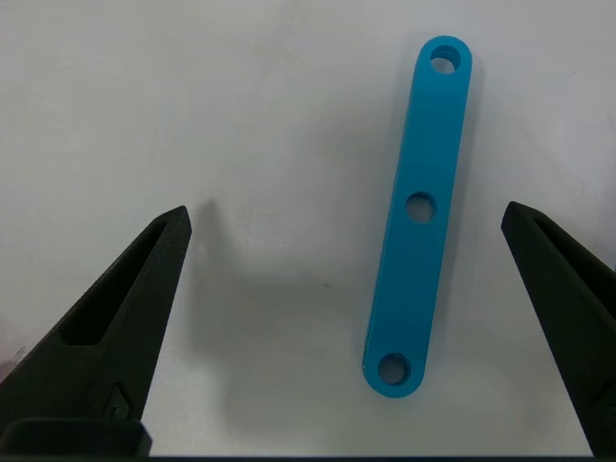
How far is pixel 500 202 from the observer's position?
13.7 centimetres

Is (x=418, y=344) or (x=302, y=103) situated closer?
(x=418, y=344)

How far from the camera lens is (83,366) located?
0.07 meters

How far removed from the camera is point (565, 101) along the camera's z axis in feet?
0.46

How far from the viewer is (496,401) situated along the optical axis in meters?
0.13

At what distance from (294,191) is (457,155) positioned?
0.178ft

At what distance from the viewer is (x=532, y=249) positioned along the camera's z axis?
0.11 m

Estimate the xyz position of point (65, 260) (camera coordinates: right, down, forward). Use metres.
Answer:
(-0.083, 0.010, 0.143)

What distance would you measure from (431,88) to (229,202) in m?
0.08

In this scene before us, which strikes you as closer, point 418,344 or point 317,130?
point 418,344

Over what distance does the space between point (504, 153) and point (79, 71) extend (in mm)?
154

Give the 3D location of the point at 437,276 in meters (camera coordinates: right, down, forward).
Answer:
(0.040, 0.014, 0.127)

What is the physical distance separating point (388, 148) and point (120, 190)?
0.09 meters

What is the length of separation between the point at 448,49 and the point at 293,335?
0.11 meters

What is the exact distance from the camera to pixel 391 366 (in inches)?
5.07

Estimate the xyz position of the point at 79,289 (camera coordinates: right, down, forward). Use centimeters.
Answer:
(-7.7, 2.0, 14.2)

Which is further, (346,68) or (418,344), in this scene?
(346,68)

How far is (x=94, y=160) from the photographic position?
14.8 cm

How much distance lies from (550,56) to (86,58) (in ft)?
0.55

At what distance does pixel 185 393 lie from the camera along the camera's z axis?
134 millimetres

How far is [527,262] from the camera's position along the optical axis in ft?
0.36
